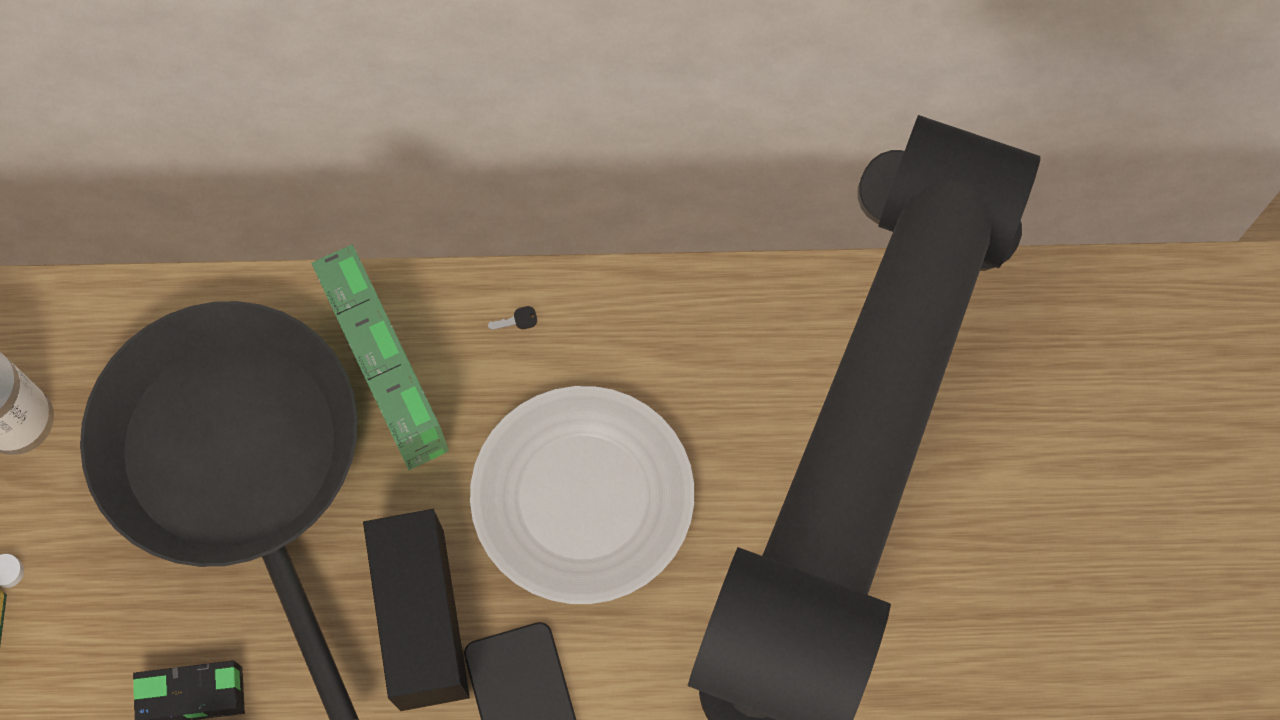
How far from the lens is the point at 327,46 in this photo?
164.3 centimetres

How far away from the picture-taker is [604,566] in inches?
60.91

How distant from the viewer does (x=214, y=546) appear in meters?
1.556

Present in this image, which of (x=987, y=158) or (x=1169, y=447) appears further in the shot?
(x=1169, y=447)

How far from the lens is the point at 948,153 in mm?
1100

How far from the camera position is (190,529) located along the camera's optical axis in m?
1.561

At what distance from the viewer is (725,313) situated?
5.347 ft

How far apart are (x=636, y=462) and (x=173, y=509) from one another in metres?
0.409

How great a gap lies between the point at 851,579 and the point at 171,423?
2.864ft

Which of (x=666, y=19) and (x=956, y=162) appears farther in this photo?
(x=666, y=19)

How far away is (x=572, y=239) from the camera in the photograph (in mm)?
2099

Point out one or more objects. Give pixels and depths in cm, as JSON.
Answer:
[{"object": "plate", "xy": [582, 495], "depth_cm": 157.1}]

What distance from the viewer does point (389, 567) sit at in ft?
4.823

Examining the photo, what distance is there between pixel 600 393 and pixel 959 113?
503 millimetres

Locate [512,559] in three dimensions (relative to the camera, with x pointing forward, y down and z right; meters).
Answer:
(1.543, 0.172, -0.110)

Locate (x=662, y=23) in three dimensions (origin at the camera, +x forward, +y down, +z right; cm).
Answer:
(161.6, -30.5, 2.0)

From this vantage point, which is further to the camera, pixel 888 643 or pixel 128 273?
pixel 128 273

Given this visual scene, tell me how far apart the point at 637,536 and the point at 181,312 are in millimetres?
450
